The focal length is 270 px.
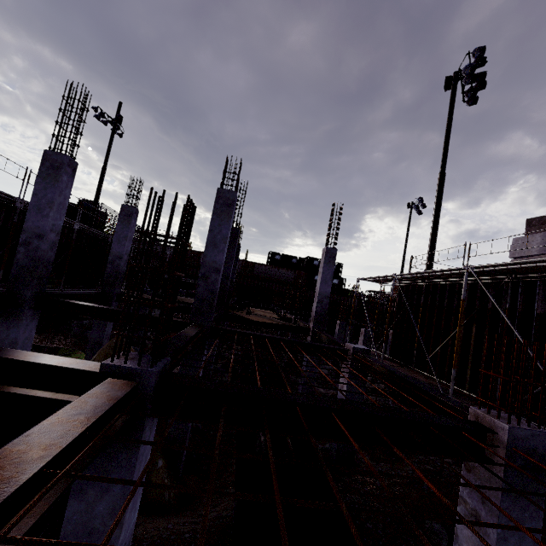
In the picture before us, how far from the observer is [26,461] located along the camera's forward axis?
160 centimetres

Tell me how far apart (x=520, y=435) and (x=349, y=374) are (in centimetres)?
506

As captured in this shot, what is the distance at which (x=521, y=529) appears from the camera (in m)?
2.00

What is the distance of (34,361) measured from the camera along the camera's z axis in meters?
3.08

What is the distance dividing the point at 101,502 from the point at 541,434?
210 inches

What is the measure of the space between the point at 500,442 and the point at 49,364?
18.4 ft

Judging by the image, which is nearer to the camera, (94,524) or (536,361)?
(94,524)

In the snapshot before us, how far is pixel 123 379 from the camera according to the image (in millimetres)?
3023

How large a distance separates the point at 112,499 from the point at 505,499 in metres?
4.66

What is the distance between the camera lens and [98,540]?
2.89 meters

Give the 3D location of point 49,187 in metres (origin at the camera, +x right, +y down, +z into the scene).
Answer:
(-6.40, -2.45, 7.80)

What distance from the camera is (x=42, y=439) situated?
181 centimetres

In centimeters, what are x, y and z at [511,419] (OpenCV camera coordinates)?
(331, 203, 379)

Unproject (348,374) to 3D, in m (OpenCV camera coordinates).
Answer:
(2.31, 3.12, 8.35)

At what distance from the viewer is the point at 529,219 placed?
1227 cm

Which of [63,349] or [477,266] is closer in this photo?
[477,266]

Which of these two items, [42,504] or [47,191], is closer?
[42,504]

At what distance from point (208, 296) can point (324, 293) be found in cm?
708

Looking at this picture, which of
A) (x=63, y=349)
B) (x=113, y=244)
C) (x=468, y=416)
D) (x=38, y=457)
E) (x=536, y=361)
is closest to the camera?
(x=38, y=457)

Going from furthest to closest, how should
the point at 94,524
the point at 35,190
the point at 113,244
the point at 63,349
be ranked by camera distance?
the point at 63,349 > the point at 113,244 > the point at 35,190 > the point at 94,524

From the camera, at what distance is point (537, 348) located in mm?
3652

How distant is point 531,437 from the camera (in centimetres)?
349

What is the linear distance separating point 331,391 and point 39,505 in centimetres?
1600
